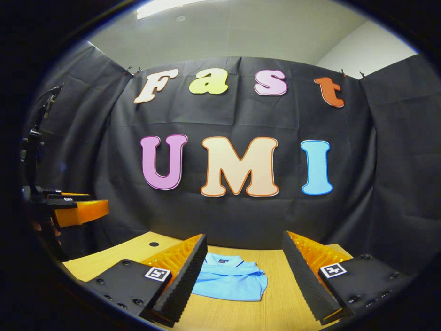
The z-distance from the camera to the surface at (239,216) is 65.7 centimeters.
The straight-line distance between the surface at (239,216) and the shirt at (232,280) is 33.8 centimeters.
Of the shirt at (232,280) and the surface at (313,197), the camera is farther from the surface at (313,197).
Of the surface at (262,182) and the surface at (175,78), the camera is farther from the surface at (175,78).
The distance between the lens and the surface at (245,124) is 72.0 centimeters.
Comparing the surface at (164,234) with the surface at (256,214), the nearer to the camera is the surface at (256,214).
